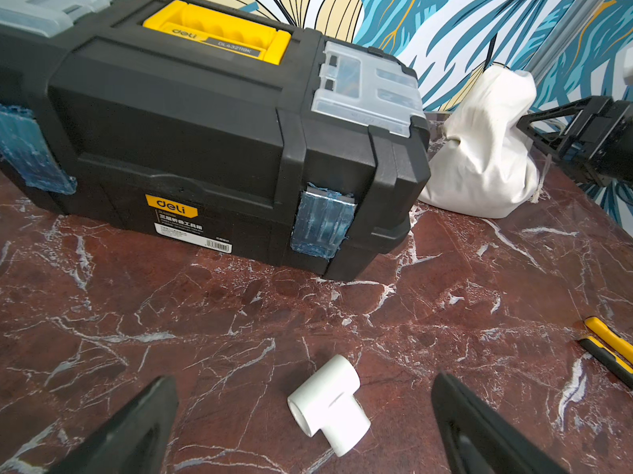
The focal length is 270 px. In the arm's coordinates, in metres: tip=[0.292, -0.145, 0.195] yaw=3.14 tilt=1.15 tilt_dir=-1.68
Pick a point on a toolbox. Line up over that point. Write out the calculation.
Toolbox: pixel (182, 119)
Spot straight below the gripper: (257, 429)
Offset right in the picture ≈ -0.084 m
Offset up in the picture ≈ 0.160 m
Picture right, in the arm's axes = (cos(yaw), sin(yaw)) = (cos(3.14), sin(3.14)) = (-1.000, 0.002)
Picture up, in the arm's axes = (-sin(yaw), cos(yaw)) = (-0.002, -1.000)
Move = offset right · picture right + offset up · picture up = -0.084 · (-1.000, 0.002) + 0.160 · (-0.002, -1.000) = (0.084, -0.160) m
Goal = tip + move = (0.292, -0.145) + (0.084, -0.160) = (0.376, -0.305) m
Length of the move = √(0.084² + (-0.160)²) = 0.181 m
Lined up to begin with (within 0.02 m)? 0.181 ≥ 0.02, so no
